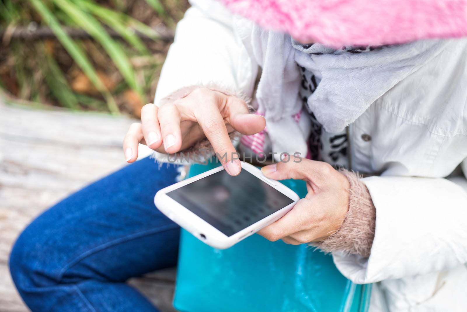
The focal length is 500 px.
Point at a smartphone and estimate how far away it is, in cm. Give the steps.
Pixel: (225, 205)
Edge pixels: (158, 208), (298, 198)
Size in pixels = √((298 − 158)² + (208 − 198)²) = 140 px
Actual size ≈ 12.6 cm
Depth = focal length × actual size / size in pixels = 500 × 12.6 / 140 = 45.0 cm
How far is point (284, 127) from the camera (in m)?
0.516
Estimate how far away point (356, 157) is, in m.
0.520
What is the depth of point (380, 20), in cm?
30.1
